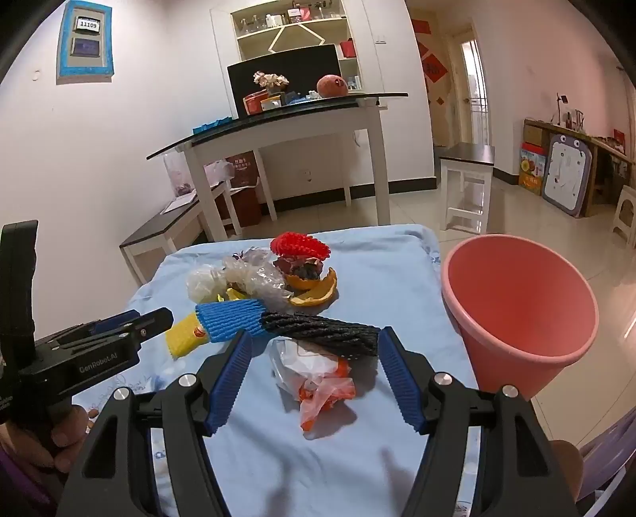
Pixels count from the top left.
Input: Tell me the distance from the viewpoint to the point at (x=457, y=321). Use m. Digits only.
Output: 0.204
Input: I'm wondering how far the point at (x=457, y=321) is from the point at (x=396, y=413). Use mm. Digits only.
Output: 104
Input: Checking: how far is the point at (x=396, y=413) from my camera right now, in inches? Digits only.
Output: 6.4
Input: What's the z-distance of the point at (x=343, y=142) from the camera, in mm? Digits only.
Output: 1732
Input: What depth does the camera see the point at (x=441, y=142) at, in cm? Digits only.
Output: 271.9
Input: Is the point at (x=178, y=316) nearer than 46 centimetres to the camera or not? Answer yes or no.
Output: yes
